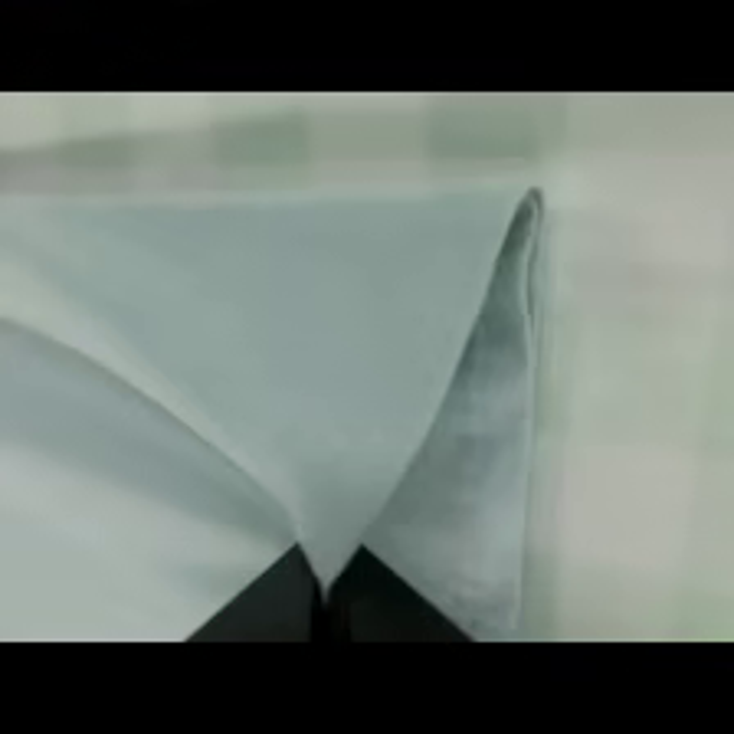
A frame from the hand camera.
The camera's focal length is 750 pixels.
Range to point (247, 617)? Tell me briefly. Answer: It's about 0.141 m away.
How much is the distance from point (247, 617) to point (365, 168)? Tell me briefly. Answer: Estimated: 0.150 m.
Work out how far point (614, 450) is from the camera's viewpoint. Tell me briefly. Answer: It's roughly 0.221 m from the lens.
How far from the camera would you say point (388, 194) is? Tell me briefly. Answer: The depth is 0.233 m.
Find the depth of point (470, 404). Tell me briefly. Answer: It's roughly 0.241 m from the lens.
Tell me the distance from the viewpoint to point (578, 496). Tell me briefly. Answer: Around 0.232 m.
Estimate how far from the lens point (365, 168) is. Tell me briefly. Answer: The camera is 0.234 m from point (365, 168).
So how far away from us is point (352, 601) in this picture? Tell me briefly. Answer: Depth: 0.156 m.
